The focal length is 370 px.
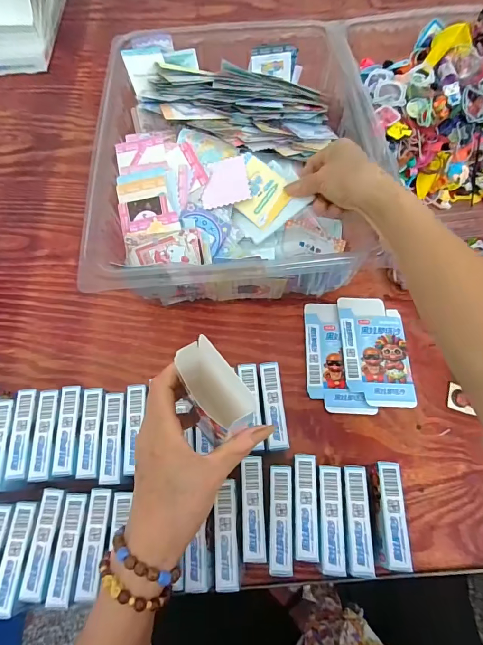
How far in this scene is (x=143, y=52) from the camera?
22.57 inches

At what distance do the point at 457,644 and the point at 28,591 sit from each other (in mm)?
499

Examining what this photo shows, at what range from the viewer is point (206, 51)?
58.4 centimetres

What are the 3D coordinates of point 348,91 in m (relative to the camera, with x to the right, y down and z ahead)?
(0.146, -0.316, 0.511)

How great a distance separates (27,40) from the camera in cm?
74.7

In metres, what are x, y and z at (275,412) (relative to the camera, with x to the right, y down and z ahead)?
(0.036, 0.095, 0.394)

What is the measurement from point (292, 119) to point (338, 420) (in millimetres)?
398

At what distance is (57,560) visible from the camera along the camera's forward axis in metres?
0.345

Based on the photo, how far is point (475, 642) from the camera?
1.495 ft

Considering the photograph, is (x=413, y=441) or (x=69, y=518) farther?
(x=413, y=441)

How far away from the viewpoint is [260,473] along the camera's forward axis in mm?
369

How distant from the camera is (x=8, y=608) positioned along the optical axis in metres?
0.334

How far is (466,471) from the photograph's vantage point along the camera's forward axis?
42.1 centimetres

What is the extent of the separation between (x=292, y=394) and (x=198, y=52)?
1.773 ft

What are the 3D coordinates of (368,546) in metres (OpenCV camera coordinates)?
(0.115, 0.204, 0.340)

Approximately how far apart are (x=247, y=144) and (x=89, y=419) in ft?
1.242

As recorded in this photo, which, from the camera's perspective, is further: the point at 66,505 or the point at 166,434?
the point at 66,505

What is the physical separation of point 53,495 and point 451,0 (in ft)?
4.013

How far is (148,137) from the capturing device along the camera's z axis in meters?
0.490

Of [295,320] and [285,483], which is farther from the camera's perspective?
[295,320]

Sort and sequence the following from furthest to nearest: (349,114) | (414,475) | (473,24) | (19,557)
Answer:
(473,24) → (349,114) → (414,475) → (19,557)

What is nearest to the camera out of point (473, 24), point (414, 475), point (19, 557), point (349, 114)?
point (19, 557)

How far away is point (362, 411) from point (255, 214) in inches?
10.64
